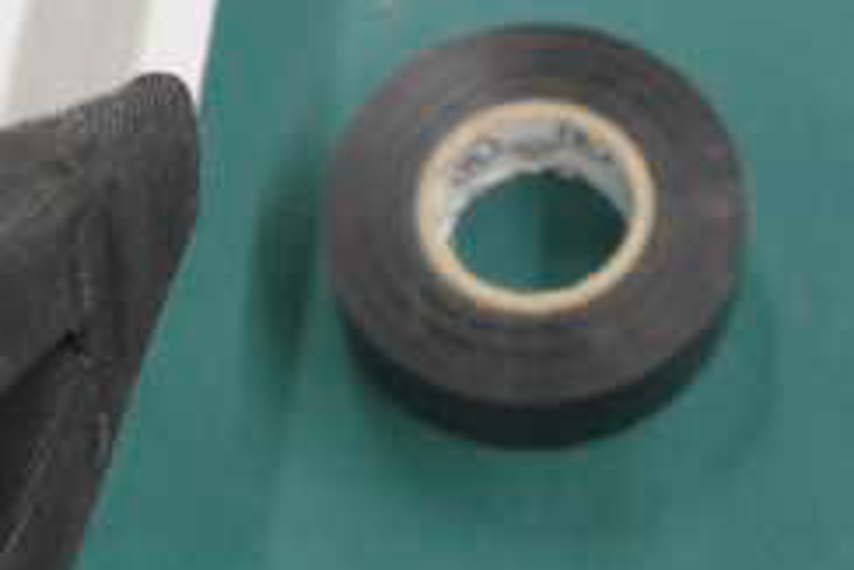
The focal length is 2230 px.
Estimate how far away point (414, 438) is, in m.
0.343
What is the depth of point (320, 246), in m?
0.360
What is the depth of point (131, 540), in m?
0.335
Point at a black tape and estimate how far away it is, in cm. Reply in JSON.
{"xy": [491, 110], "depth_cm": 35.3}
